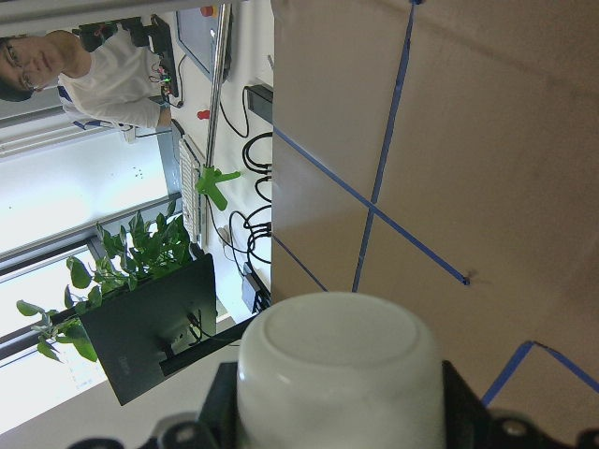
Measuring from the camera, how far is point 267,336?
13.2 cm

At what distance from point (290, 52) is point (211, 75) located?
38.5 centimetres

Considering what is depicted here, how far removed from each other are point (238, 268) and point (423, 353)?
123.1 cm

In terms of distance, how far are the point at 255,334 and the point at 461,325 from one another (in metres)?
0.451

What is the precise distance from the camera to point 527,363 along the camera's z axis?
463 mm

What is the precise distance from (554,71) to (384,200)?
254 millimetres

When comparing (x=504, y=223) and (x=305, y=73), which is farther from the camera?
(x=305, y=73)

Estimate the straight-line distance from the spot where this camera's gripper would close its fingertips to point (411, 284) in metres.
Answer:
0.434

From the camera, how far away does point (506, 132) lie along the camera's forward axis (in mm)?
384

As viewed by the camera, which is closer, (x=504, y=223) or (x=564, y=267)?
(x=564, y=267)

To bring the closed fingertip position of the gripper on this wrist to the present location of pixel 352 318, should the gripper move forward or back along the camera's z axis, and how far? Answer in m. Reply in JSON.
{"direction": "back", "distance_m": 0.021}

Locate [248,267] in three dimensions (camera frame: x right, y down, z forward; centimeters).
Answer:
(-15.3, 12.3, 125.5)

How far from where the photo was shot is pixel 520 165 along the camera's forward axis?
0.385 metres

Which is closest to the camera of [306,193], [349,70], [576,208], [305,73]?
[576,208]

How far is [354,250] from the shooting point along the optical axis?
65.4cm

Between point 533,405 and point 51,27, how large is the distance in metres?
0.637

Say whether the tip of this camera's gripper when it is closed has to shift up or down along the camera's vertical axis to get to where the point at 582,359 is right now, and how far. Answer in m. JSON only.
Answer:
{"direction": "down", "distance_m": 0.070}

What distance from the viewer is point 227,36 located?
835 mm

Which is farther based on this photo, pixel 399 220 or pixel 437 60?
pixel 399 220

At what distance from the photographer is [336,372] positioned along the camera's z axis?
117 millimetres

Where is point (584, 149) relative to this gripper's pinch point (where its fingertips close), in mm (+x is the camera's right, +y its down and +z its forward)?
(208, -116, 177)

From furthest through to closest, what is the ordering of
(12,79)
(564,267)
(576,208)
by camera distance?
(12,79) > (564,267) > (576,208)

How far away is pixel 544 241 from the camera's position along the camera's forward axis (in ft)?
1.294

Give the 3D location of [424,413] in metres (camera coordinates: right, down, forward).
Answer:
(0.033, 0.051, 0.118)

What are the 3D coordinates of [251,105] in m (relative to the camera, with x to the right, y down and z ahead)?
(-0.098, -0.234, 0.852)

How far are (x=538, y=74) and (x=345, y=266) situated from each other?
409mm

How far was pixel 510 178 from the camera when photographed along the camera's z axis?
1.308 ft
